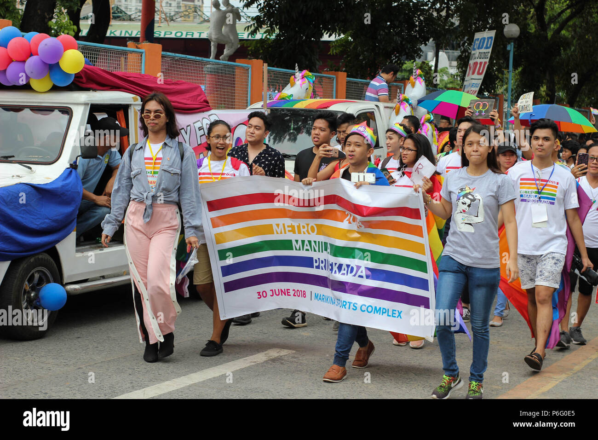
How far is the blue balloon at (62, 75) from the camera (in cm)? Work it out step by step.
Edge pixels: (49, 74), (74, 74)
Real size: about 23.8 cm
Size in the image = 74 - 49 = 25 px
Focal length: about 770 px
Distance from the camera = focal length * real size / size in the image = 770 * 23.8 / 25 = 733.0 cm
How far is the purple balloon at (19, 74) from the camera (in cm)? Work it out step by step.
Edge pixels: (17, 61), (17, 85)
Real size: about 22.6 cm
Size in the image = 85 - 61 = 24 px
Distance from the camera = focal length * real size / size in the image = 770 * 22.6 / 24 = 725.1 cm
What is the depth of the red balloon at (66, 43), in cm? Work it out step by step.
Edge pixels: (57, 39), (75, 39)
Real size: about 17.4 cm
Size in the image = 75 - 57 = 18 px
Distance from the camera = focal length * real size / size in the image = 770 * 17.4 / 18 = 744.3 cm
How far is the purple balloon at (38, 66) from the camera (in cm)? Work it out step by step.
Edge pixels: (24, 67), (49, 67)
Real size: about 22.6 cm
Size in the image = 49 - 24 = 25 px
Distance from the camera = focal length * real size / size in the image = 770 * 22.6 / 25 = 696.1 cm
